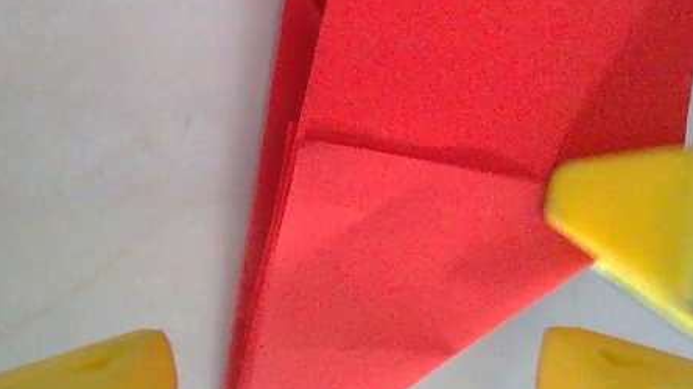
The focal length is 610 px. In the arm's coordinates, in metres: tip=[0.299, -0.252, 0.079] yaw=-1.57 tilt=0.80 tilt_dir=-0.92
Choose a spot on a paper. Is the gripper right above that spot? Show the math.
Paper: at (508, 31)
Where the gripper would land: (181, 284)
Offset right in the picture ≈ 0.067 m
Offset up in the picture ≈ 0.060 m
Picture right, in the arm's axes = (cos(yaw), sin(yaw)) = (cos(-1.57), sin(-1.57)) = (0.001, -1.000)
Picture up, in the arm's axes = (-sin(yaw), cos(yaw)) = (1.000, 0.001)
Move = offset right × picture right + offset up × picture up = 0.067 × (0.001, -1.000) + 0.060 × (1.000, 0.001) = (0.060, -0.067) m
Target = tip + move = (0.299, -0.252) + (0.060, -0.067) = (0.359, -0.319) m
Length of the move = √(0.060² + (-0.067)²) = 0.090 m
Lined up (within 0.02 m)? 0.090 ≥ 0.02, so no
